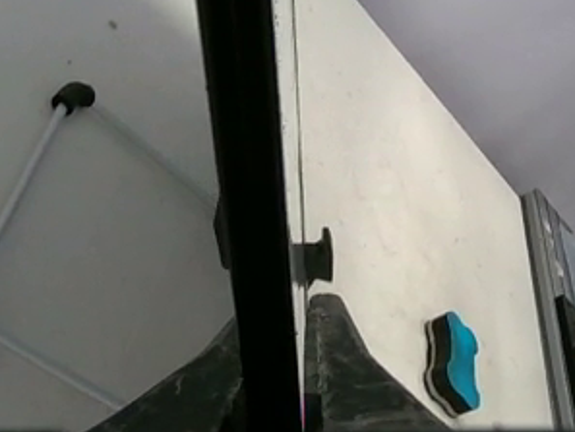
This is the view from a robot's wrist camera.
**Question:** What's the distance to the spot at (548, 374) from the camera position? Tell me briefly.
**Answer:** 69.2 centimetres or so.

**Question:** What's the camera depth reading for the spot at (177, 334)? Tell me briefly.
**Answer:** Close to 34.4 centimetres.

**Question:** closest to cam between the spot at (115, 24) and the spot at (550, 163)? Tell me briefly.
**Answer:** Looks like the spot at (115, 24).

